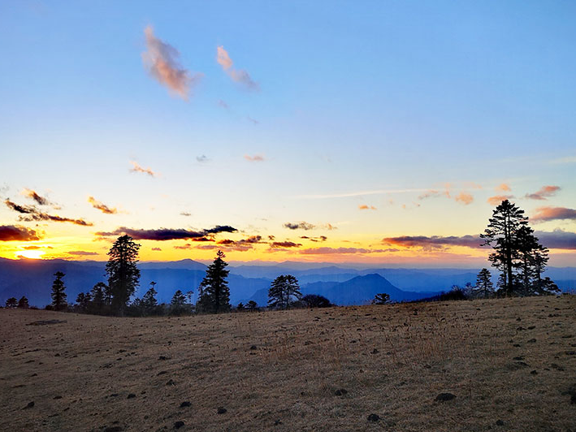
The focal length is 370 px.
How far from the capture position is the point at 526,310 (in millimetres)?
20205

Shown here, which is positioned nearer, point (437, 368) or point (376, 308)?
point (437, 368)

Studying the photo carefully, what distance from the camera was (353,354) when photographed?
14.7 meters

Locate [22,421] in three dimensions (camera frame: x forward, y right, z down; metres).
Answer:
(11.61, -8.57, 6.65)

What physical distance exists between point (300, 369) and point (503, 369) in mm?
6499

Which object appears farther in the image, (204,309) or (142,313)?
(204,309)

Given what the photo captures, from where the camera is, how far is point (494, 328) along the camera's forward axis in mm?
16344

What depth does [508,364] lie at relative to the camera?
37.7 feet

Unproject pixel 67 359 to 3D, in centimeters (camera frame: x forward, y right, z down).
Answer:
(1965, -1197, 781)

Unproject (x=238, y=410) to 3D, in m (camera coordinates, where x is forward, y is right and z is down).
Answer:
(10.70, -1.45, 5.68)

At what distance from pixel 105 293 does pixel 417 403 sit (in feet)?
240

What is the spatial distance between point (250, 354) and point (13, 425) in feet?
28.6

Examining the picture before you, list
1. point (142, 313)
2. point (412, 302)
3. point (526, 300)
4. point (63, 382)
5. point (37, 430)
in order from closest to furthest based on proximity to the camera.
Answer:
point (37, 430)
point (63, 382)
point (526, 300)
point (412, 302)
point (142, 313)

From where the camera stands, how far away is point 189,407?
37.3 ft

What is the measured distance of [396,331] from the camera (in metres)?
18.0

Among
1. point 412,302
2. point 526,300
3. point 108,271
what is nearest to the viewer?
point 526,300

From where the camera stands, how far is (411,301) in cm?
3181

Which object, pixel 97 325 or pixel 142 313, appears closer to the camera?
pixel 97 325

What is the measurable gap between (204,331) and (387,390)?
50.7 feet

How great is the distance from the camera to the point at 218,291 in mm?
68215

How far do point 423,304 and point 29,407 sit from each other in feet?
78.7

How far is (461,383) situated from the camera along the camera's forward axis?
34.3 feet

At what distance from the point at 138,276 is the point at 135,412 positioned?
65772 millimetres
